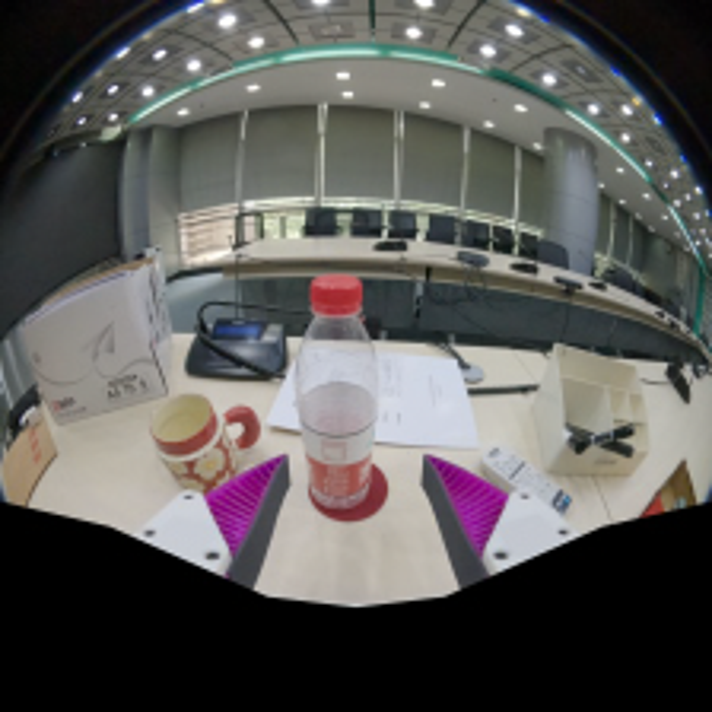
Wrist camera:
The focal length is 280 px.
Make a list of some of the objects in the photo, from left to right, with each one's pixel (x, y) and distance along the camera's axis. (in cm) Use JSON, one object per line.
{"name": "floral ceramic mug", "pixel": [189, 437], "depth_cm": 21.8}
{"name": "black office chair", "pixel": [319, 224], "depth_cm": 392.8}
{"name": "clear plastic bottle", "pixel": [335, 363], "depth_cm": 16.7}
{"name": "black office chair", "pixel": [367, 224], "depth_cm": 402.4}
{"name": "red round coaster", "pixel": [376, 487], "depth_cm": 28.6}
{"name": "black office chair", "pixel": [402, 224], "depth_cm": 412.5}
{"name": "white paper sheet", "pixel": [421, 398], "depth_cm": 41.2}
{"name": "black office chair", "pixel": [440, 227], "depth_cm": 383.5}
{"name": "black office chair", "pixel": [475, 233], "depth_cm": 403.2}
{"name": "white remote control", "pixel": [503, 465], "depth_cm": 28.1}
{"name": "black office chair", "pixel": [503, 239], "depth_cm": 440.9}
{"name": "black office chair", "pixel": [526, 243], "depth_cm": 444.0}
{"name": "black office chair", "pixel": [548, 252], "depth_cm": 245.6}

